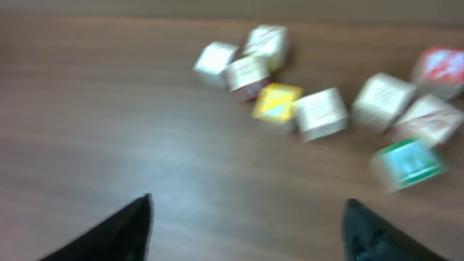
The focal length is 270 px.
distance left right from fingers to the green-faced cube at x=405, y=163? Reply in plain English. -> About 114 mm right, I think.
Would the green-faced cube at x=405, y=163 remain out ahead of the end effector after it moves 49 mm forward? (yes/no) -> yes
